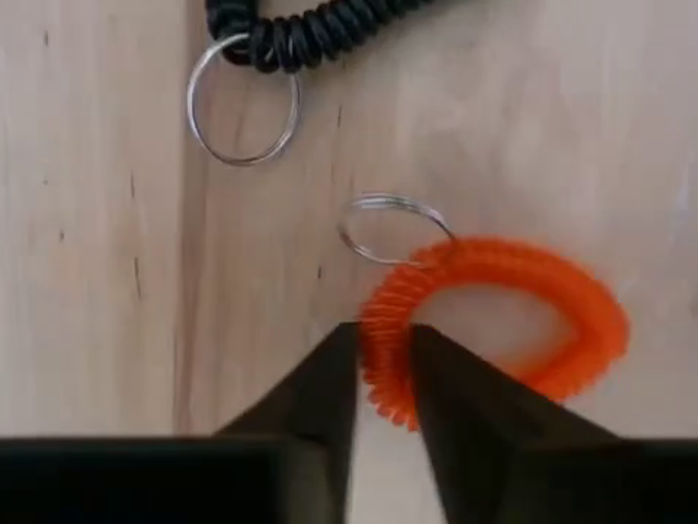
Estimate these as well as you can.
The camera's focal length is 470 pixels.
Need depth of the spot at pixel [35, 290] from the camera. No need to be exact. Answer in a sentence. The spot at pixel [35, 290] sits about 105 millimeters away.
Does the black coil at [297, 26] sit beyond the 100 millimeters mark from the camera? No.
Say whether the spot at pixel [582, 64] is located less than 200 millimeters from the camera that shot this. Yes.
depth of the spot at pixel [141, 197]
No need to be exact. Answer in a sentence. The camera is 101 millimeters from the spot at pixel [141, 197].
From this vantage point, how far off is the spot at pixel [378, 325]? No need to be exact. Answer in a sentence. I'd estimate 99 millimeters.
Tell me how far into the scene the spot at pixel [407, 217] sits, measured from the camera. No need to be exact. Answer in a sentence. The camera is 102 millimeters from the spot at pixel [407, 217].
Say the depth of the spot at pixel [32, 124]. No need to be exact. Tell me briefly. Around 98 millimeters.
